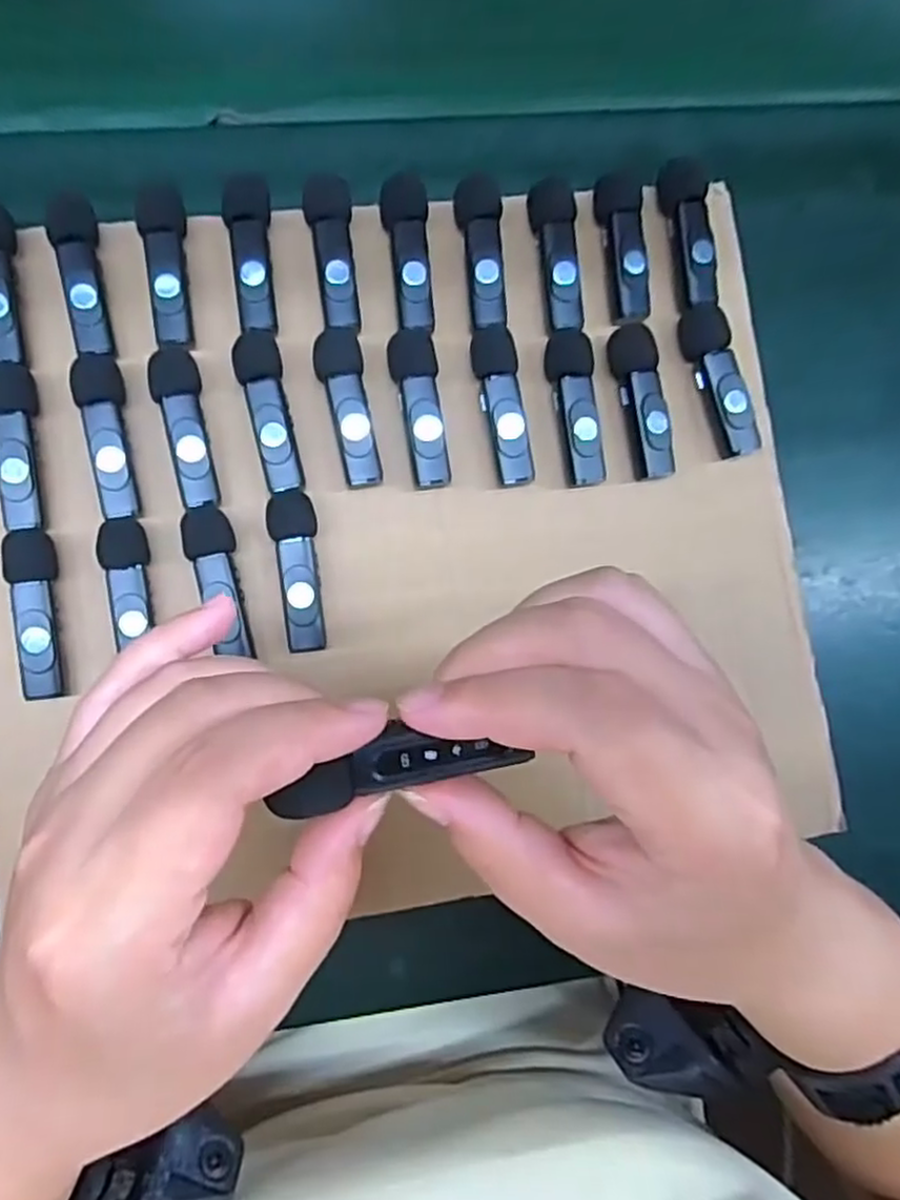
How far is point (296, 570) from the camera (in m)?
0.288
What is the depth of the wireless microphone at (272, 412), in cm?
29.6
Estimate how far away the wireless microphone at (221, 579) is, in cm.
29.2
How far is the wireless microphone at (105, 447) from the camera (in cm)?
29.2
